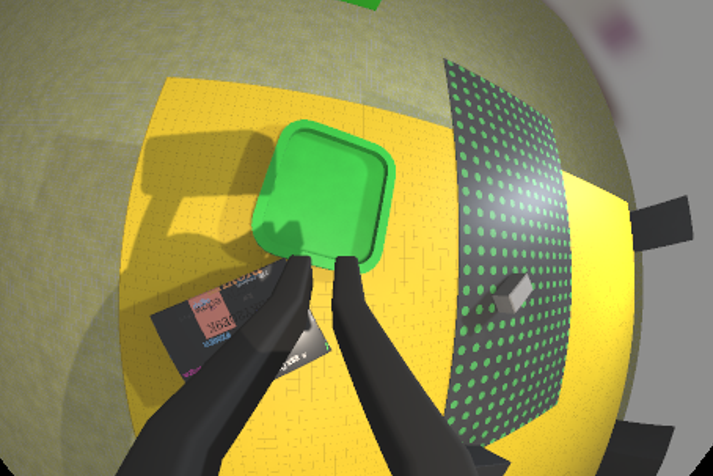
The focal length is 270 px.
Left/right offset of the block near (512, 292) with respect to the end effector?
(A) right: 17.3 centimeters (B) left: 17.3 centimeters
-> (A) right: 17.3 centimeters
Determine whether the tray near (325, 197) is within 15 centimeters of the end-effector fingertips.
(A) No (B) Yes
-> (B) Yes
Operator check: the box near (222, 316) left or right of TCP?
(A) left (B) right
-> (A) left
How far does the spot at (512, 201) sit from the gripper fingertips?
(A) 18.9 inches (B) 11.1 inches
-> (B) 11.1 inches
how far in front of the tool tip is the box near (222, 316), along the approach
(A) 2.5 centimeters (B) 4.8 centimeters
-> (A) 2.5 centimeters
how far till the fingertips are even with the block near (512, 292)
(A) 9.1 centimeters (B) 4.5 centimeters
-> (A) 9.1 centimeters
